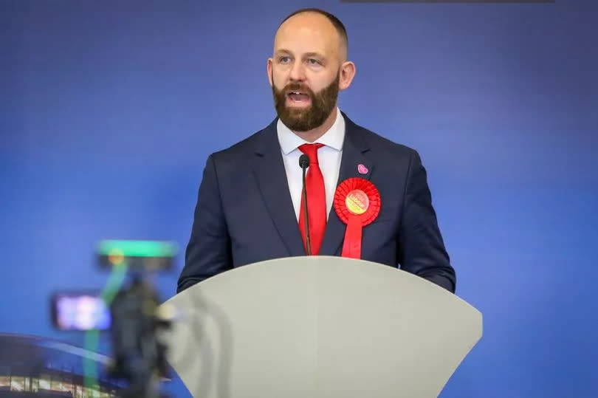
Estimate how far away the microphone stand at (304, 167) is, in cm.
729.5
